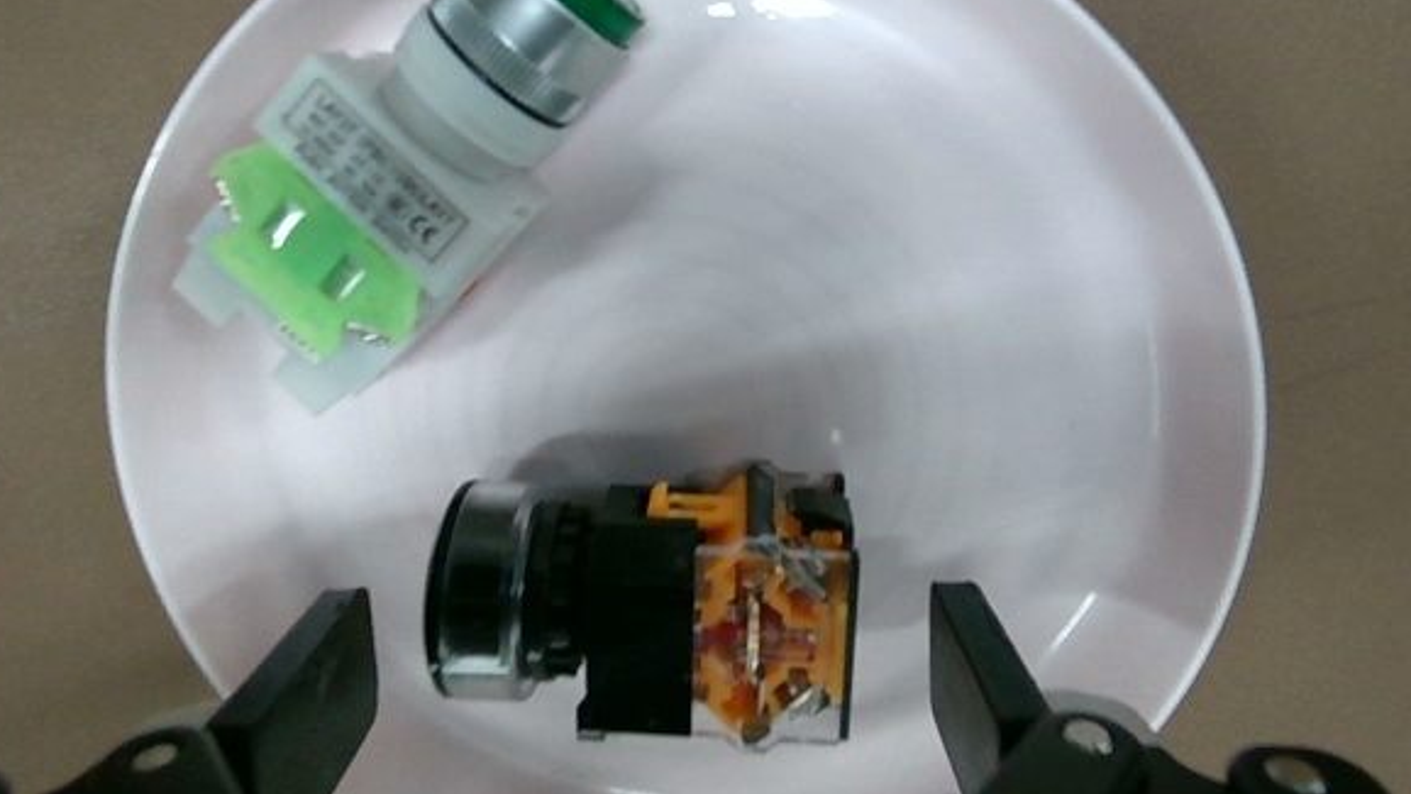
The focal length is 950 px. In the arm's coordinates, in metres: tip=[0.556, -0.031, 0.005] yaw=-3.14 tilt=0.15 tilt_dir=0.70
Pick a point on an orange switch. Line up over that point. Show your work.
Orange switch: at (648, 609)
Going straight down, the gripper lands at: (651, 601)
Error right in the image: about 0.002 m
Error up in the image: about 0.009 m
Image right, in the arm's axes = (cos(yaw), sin(yaw)) = (cos(-3.14), sin(-3.14)) = (-1.000, -0.002)
Image up, in the arm's axes = (-sin(yaw), cos(yaw)) = (0.002, -1.000)
Move = error right * image right + error up * image up = 0.002 * (-1.000, -0.002) + 0.009 * (0.002, -1.000) = (-0.002, -0.009) m
Goal = tip + move = (0.556, -0.031) + (-0.002, -0.009) = (0.554, -0.040) m
Length of the move = sqrt((-0.002)^2 + (-0.009)^2) = 0.009 m
Lined up to begin with (within 0.02 m)? 0.009 < 0.02, so yes
